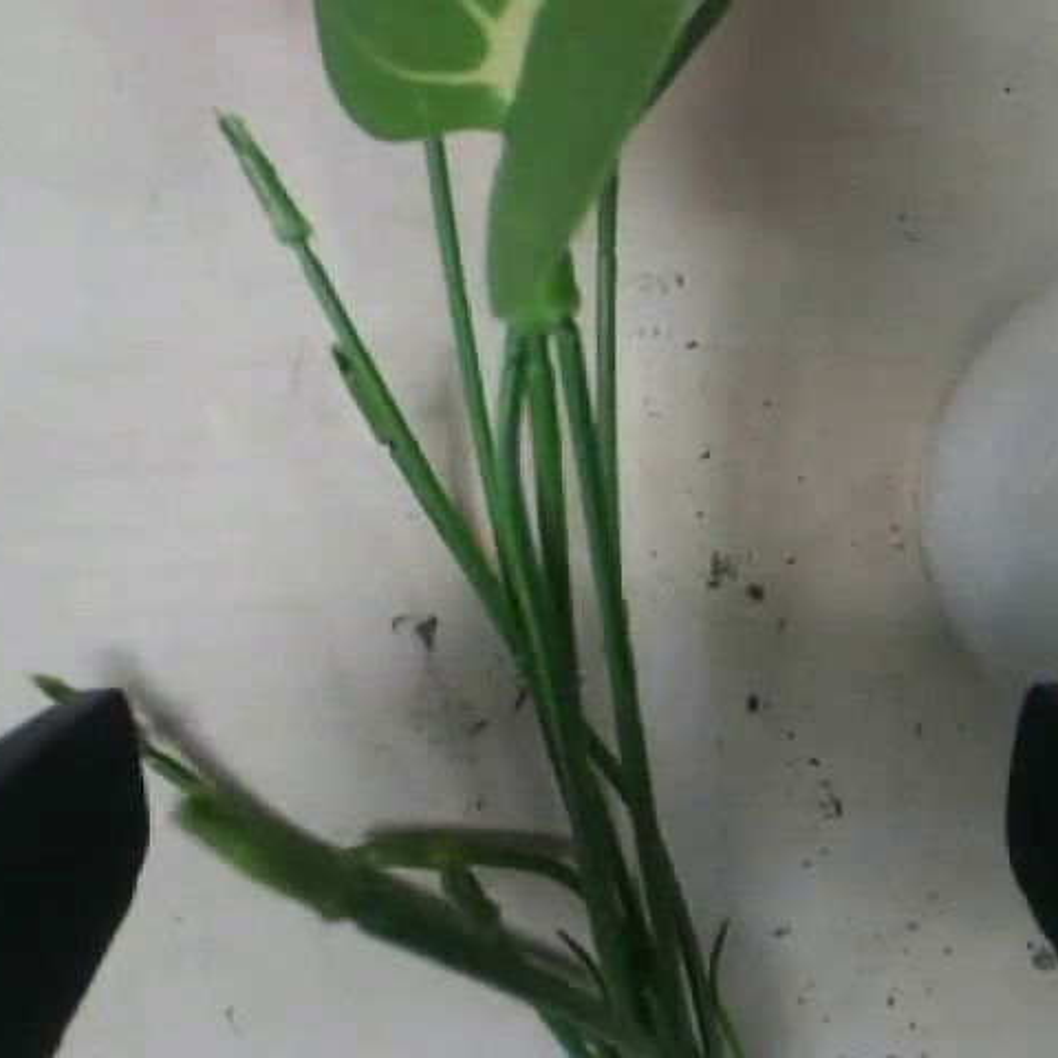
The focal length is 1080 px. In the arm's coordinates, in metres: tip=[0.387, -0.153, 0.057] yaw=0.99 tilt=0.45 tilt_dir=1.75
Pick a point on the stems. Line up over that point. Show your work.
Stems: pixel (558, 554)
Where the gripper would land: (449, 652)
Error right in the image ≈ 0.016 m
Error up in the image ≈ 0.017 m
Image right, in the arm's axes = (cos(yaw), sin(yaw)) = (cos(0.99), sin(0.99)) = (0.549, 0.836)
Image up, in the arm's axes = (-sin(yaw), cos(yaw)) = (-0.836, 0.549)
Move = error right * image right + error up * image up = 0.016 * (0.549, 0.836) + 0.017 * (-0.836, 0.549) = (-0.005, 0.023) m
New position = tip + move = (0.387, -0.153) + (-0.005, 0.023) = (0.382, -0.130) m
Length of the move = sqrt((-0.005)^2 + 0.023^2) = 0.024 m
Already lined up (within 0.02 m)? 0.024 >= 0.02, so no
